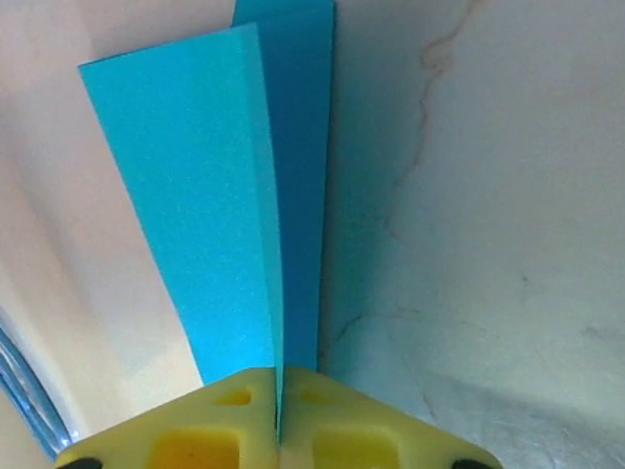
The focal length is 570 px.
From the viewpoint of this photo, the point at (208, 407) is 0.08 meters away.
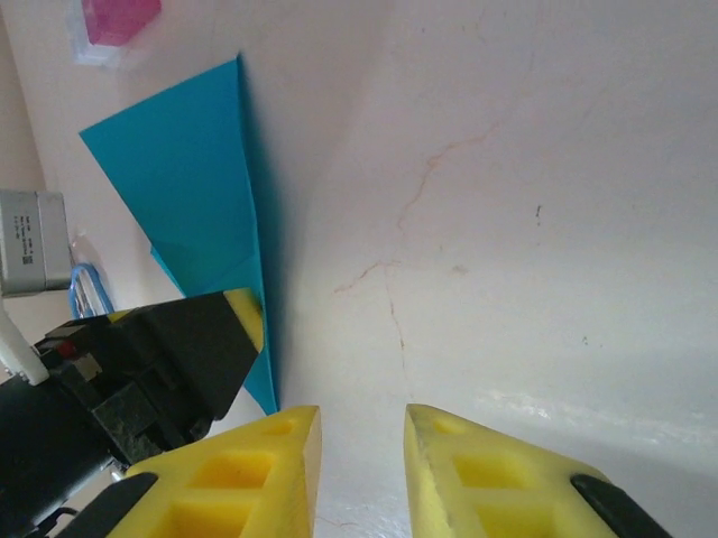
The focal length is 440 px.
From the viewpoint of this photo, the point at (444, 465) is 0.07 meters away.
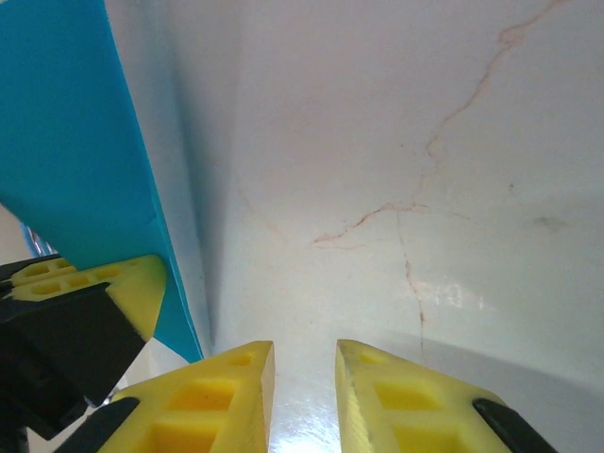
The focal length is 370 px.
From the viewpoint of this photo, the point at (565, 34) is 0.07 meters away.
